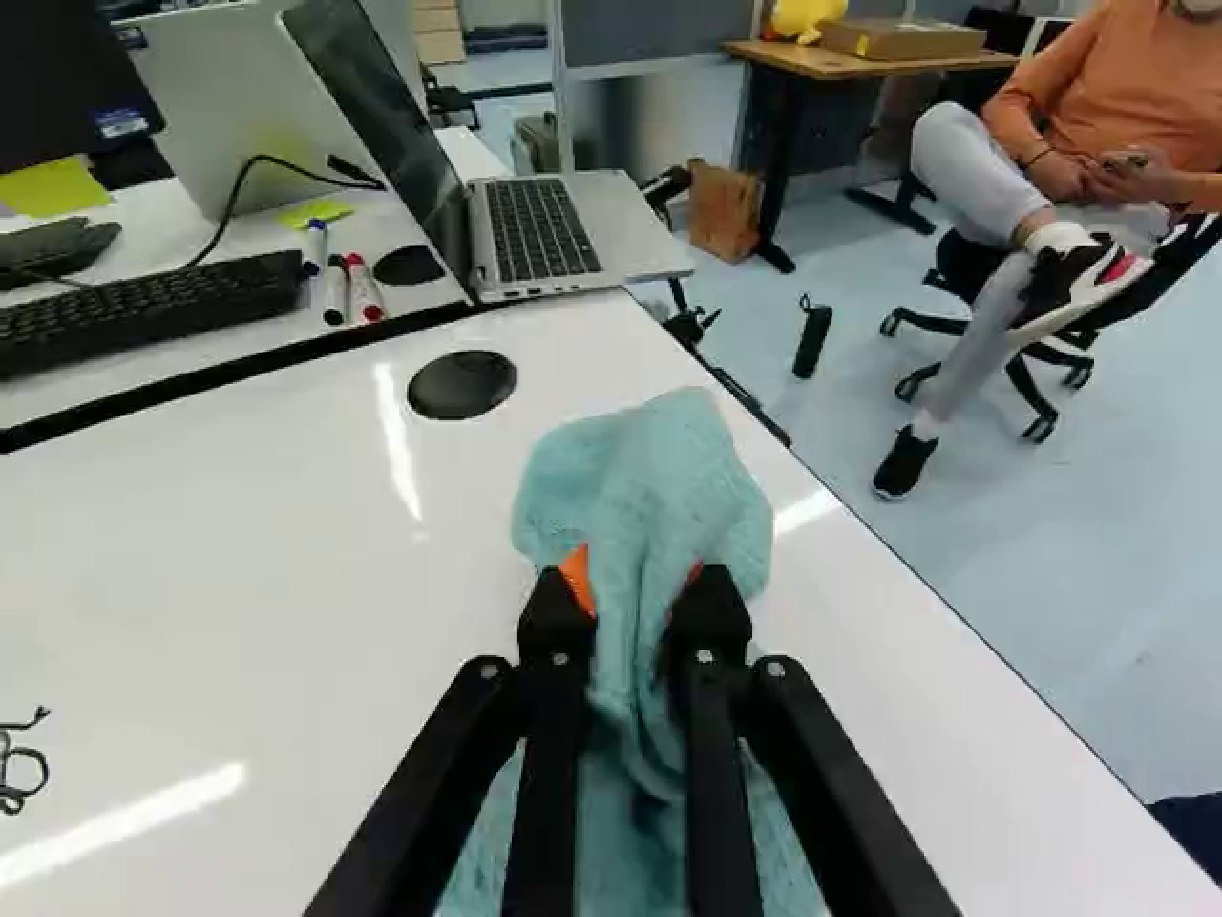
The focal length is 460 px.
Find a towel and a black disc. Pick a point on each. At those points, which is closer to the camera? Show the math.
Towel: pixel (667, 476), depth ≈ 13.6 cm
Black disc: pixel (463, 386), depth ≈ 37.7 cm
Depths: 13.6 < 37.7
Closer: towel
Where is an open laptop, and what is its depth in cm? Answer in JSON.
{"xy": [545, 232], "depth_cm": 52.4}
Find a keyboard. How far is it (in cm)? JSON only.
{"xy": [144, 308], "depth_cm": 40.0}
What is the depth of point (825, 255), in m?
2.189
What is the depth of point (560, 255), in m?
0.489
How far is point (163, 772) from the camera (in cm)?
20.4
